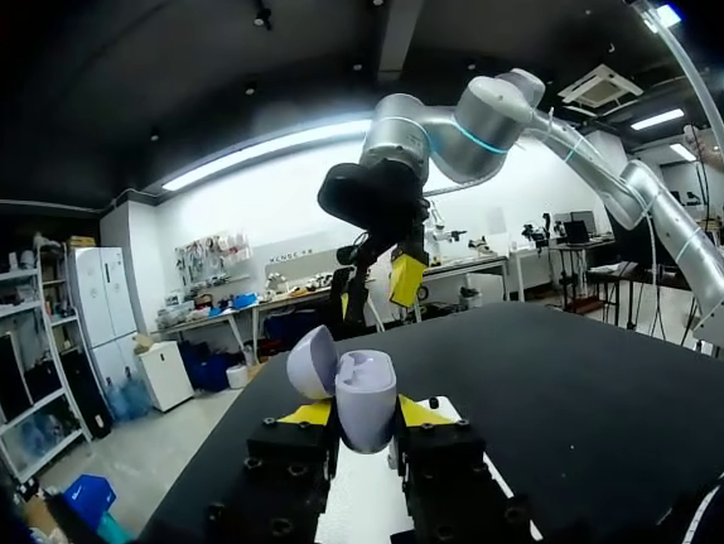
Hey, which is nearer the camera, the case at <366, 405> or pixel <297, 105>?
The case at <366, 405>

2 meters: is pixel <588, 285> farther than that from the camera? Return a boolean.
True

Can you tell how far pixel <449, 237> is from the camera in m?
Roughly 2.68 meters

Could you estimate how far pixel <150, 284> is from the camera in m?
Roughly 2.73 meters

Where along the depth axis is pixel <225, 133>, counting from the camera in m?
Roughly 2.61 meters

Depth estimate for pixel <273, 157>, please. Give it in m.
Roughly 3.11 meters

